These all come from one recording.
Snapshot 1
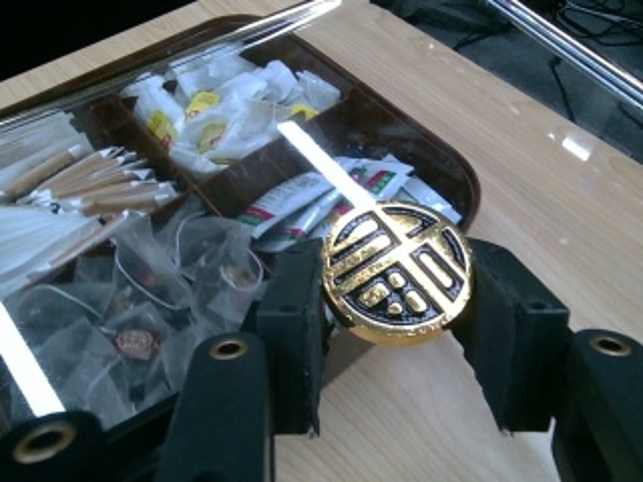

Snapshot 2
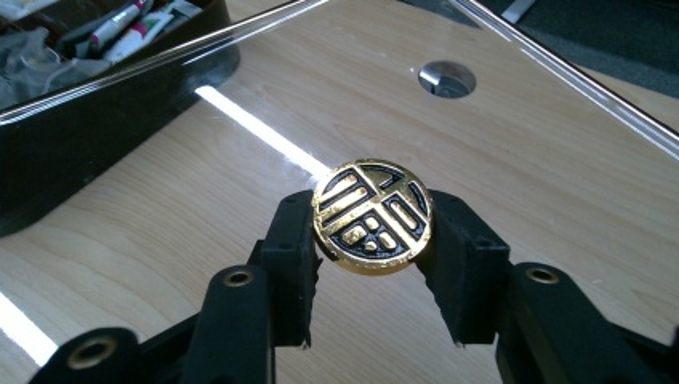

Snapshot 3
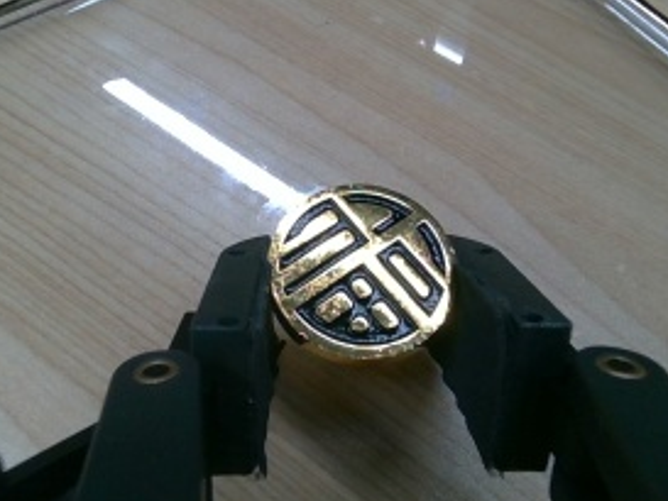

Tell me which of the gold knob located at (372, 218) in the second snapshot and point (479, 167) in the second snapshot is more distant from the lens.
point (479, 167) in the second snapshot
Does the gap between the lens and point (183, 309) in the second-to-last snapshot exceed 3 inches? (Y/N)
Y
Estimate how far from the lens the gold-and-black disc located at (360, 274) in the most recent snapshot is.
3.3 inches
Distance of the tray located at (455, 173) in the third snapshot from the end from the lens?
9.8 inches
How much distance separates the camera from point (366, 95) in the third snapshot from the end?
11.1 inches
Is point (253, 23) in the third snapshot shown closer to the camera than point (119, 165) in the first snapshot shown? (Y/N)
Y
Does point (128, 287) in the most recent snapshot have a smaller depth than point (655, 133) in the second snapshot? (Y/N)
Y
